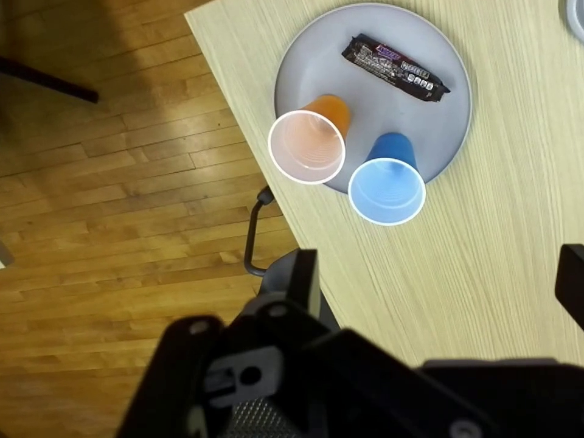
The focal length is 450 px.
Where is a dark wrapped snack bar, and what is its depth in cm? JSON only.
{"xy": [395, 66], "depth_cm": 55.9}
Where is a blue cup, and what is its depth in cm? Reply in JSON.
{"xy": [387, 191], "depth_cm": 61.6}
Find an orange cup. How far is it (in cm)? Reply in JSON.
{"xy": [306, 146], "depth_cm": 58.7}
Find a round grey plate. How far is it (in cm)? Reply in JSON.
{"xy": [439, 137], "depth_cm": 60.6}
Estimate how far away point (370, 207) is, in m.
0.588
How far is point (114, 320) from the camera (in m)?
2.240
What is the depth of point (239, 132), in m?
1.605
